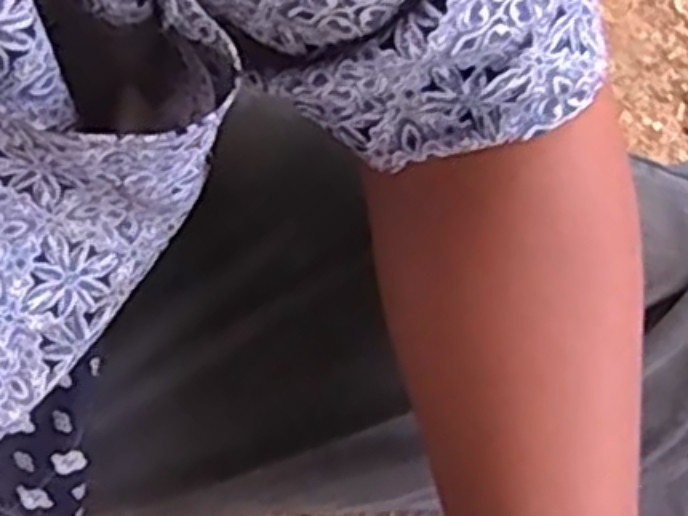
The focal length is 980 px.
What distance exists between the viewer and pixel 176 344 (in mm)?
385

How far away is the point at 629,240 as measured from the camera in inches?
11.42

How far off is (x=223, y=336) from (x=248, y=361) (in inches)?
0.55

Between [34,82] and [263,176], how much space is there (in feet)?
0.487

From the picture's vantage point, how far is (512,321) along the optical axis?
0.280 m

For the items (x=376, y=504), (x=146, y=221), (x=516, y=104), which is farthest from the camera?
(x=376, y=504)

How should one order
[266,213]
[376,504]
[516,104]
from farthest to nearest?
[376,504] > [266,213] > [516,104]

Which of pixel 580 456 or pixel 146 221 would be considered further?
pixel 146 221

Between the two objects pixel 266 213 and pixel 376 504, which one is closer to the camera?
pixel 266 213

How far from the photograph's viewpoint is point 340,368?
1.247 ft

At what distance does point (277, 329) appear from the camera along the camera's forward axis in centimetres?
38.2

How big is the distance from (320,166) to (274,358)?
3.01 inches

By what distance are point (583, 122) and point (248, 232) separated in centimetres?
14.8

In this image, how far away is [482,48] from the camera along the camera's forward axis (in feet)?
0.838

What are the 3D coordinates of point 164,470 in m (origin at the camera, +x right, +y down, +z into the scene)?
(-0.069, 0.083, 0.387)

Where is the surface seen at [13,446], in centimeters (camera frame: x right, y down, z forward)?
(-11.8, 6.8, 36.1)

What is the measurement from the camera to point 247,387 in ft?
1.257

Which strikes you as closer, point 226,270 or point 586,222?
point 586,222

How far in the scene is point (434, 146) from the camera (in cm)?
28.5

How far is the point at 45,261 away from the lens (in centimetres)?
30.3

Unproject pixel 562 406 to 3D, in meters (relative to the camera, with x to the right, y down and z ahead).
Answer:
(0.064, 0.043, 0.280)

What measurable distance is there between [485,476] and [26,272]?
0.488 ft

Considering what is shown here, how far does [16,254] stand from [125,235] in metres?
0.035
